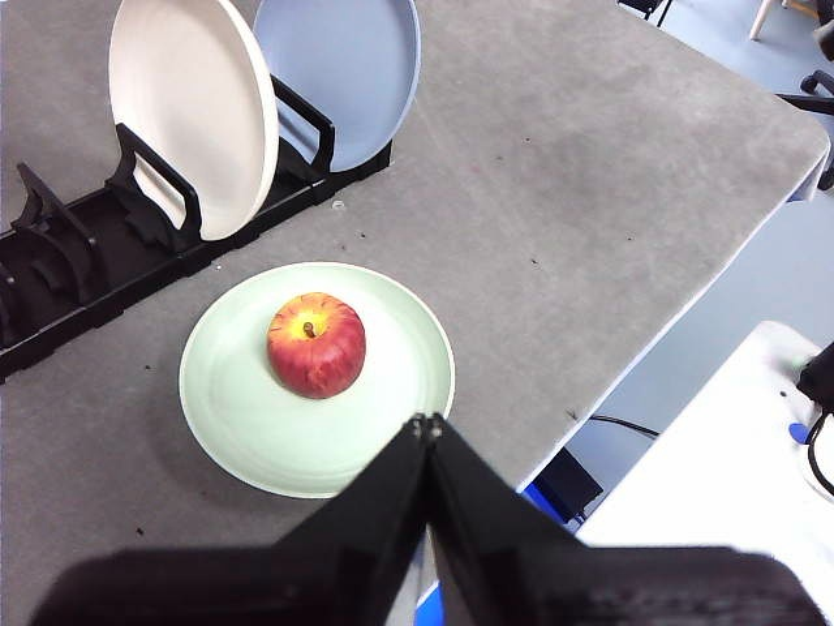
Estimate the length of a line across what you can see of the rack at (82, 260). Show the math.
Actual span: about 13.5 cm
Opposite edges: (117, 124), (199, 270)
Span in pixels = sqrt((199 - 117)^2 + (270 - 124)^2) = 167 px
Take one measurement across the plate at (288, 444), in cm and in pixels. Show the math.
Actual span: about 19.6 cm
Opposite edges: (204, 447), (416, 297)
Span in pixels = sqrt((416 - 204)^2 + (447 - 297)^2) = 260 px
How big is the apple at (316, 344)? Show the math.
Actual span: about 7.8 cm
Opposite edges: (316, 292), (316, 398)
Span in pixels = 398 - 292 = 106 px
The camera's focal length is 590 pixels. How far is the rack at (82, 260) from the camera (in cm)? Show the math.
Depth = focal length * actual span / span in pixels = 590 * 13.5 / 167 = 47.7 cm
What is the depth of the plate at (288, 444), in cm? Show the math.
Depth = focal length * actual span / span in pixels = 590 * 19.6 / 260 = 44.5 cm
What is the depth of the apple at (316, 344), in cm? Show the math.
Depth = focal length * actual span / span in pixels = 590 * 7.8 / 106 = 43.4 cm
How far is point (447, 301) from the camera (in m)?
0.527
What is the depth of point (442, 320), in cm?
51.5
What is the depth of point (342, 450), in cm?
43.0
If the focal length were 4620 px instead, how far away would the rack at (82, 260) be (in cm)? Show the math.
Depth = focal length * actual span / span in pixels = 4620 * 13.5 / 167 = 373.5 cm
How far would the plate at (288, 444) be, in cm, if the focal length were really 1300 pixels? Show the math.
Depth = focal length * actual span / span in pixels = 1300 * 19.6 / 260 = 98.0 cm
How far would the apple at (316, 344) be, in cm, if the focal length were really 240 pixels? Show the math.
Depth = focal length * actual span / span in pixels = 240 * 7.8 / 106 = 17.7 cm
